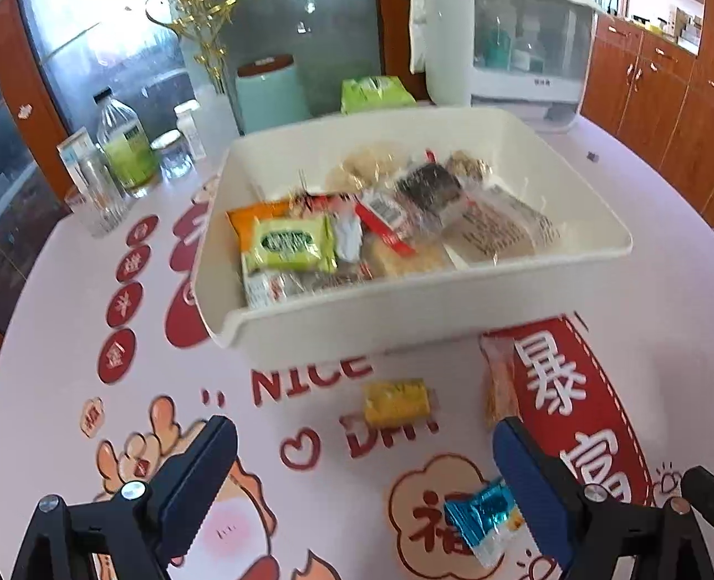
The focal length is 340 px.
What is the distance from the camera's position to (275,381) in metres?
0.246

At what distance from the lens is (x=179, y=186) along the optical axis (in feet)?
1.518

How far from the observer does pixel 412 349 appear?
0.252 meters

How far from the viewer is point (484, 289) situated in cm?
19.9

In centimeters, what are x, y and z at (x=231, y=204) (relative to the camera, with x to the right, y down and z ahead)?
(-11.4, -8.0, 29.0)

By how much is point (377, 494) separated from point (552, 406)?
14.2 centimetres

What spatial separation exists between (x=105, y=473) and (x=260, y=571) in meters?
0.162

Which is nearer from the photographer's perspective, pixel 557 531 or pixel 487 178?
pixel 557 531

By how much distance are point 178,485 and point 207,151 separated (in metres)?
0.521

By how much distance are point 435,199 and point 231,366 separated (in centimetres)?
20.7

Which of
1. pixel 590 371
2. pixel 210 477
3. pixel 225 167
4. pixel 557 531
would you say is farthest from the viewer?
pixel 225 167

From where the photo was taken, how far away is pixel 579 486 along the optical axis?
6.1cm

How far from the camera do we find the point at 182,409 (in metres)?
0.235

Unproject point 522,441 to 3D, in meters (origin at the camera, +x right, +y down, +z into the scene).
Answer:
(0.050, 0.044, 0.086)

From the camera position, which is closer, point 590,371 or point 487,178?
point 590,371

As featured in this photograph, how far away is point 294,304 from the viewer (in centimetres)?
18.0

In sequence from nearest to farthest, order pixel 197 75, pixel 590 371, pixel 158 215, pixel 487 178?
1. pixel 590 371
2. pixel 487 178
3. pixel 158 215
4. pixel 197 75

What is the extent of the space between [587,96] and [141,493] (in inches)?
97.85

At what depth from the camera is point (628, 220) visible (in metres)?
0.336

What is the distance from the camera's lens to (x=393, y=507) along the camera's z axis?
181 millimetres

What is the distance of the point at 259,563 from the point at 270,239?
0.230m

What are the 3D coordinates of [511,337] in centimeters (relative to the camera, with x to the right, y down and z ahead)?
(12.3, 3.6, 25.0)

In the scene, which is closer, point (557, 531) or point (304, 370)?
point (557, 531)
